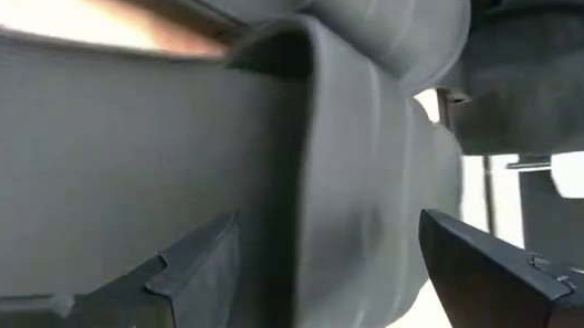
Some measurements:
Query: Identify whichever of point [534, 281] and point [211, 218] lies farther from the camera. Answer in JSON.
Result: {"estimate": "point [211, 218]"}
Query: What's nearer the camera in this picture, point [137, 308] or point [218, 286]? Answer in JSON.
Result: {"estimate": "point [137, 308]"}
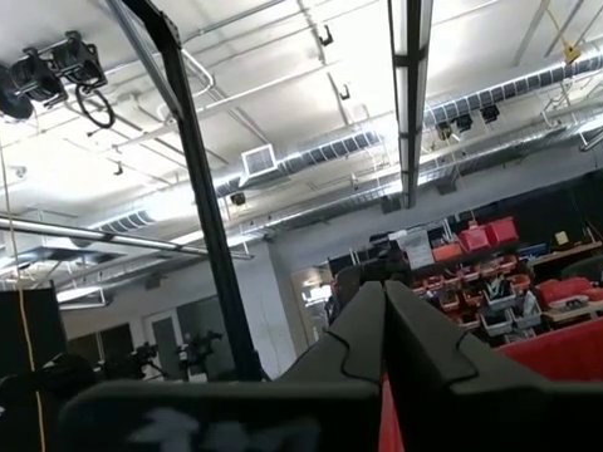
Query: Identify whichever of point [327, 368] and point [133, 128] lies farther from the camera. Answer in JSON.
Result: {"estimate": "point [133, 128]"}
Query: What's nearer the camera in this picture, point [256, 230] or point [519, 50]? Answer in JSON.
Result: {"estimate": "point [519, 50]"}
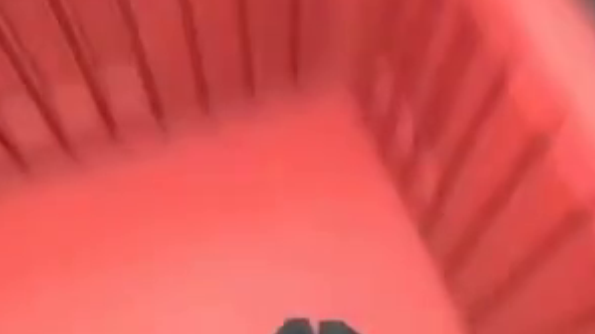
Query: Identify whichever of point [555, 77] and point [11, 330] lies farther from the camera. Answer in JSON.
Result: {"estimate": "point [11, 330]"}
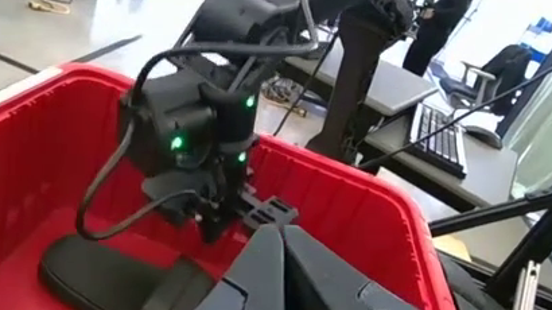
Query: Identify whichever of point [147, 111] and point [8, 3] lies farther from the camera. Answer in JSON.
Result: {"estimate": "point [8, 3]"}
